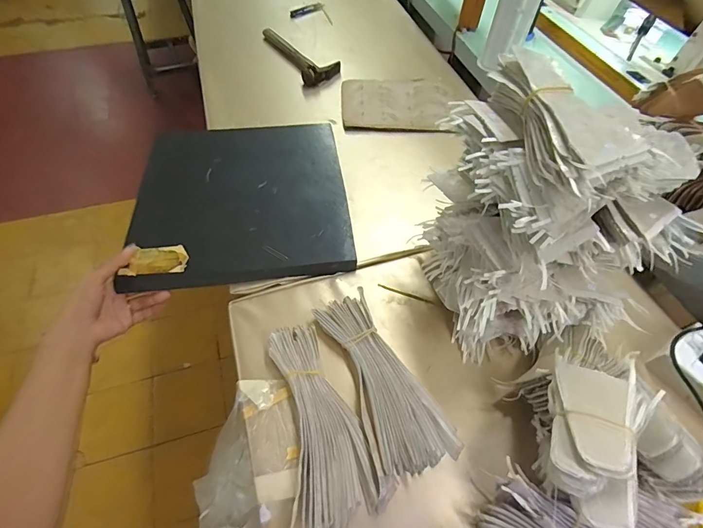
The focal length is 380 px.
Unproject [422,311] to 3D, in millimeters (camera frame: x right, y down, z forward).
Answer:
(90, 61, 480)

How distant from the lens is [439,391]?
16.80 inches

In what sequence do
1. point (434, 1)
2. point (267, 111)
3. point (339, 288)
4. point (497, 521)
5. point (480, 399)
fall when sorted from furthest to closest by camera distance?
point (434, 1) → point (267, 111) → point (339, 288) → point (480, 399) → point (497, 521)

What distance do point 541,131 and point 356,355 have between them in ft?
0.934

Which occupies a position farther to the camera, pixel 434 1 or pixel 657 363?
pixel 434 1

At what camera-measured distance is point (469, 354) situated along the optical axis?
1.454 feet

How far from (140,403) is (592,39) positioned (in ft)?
4.741

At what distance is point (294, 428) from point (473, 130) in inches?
13.74

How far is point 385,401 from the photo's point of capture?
40.1 cm

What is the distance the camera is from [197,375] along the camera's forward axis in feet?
3.789

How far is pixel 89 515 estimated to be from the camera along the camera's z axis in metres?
0.938

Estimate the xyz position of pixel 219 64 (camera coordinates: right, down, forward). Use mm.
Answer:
(-280, -421, 802)

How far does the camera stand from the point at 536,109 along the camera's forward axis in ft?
1.033

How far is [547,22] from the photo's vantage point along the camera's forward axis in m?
0.834

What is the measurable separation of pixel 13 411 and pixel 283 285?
29.3 centimetres

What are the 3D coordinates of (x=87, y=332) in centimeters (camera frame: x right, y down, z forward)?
(-30.3, 7.9, 43.7)

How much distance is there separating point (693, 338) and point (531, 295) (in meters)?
0.217

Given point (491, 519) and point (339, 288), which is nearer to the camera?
point (491, 519)

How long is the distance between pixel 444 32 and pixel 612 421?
954 mm

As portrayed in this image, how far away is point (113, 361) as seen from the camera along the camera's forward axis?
1200mm

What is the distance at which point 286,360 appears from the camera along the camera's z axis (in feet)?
1.372

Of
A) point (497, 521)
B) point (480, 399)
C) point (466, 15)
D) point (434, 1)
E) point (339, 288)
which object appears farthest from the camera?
point (434, 1)

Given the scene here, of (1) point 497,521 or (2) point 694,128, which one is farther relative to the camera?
(2) point 694,128
